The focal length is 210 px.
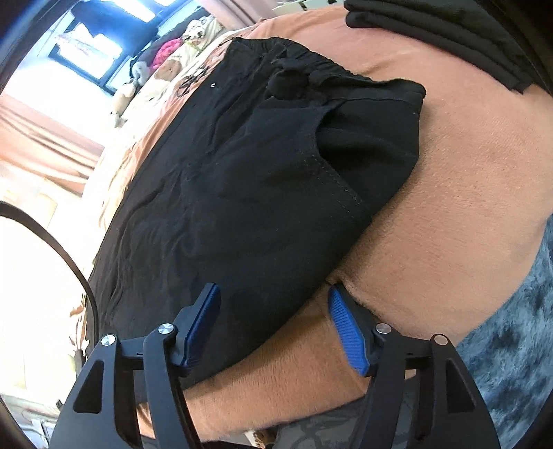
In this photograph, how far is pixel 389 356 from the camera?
5.9 centimetres

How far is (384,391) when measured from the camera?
45mm

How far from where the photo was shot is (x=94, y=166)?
3.840 ft

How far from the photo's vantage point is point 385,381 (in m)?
0.05

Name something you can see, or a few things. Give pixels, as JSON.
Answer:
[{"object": "elastic waistband", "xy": [311, 74]}]
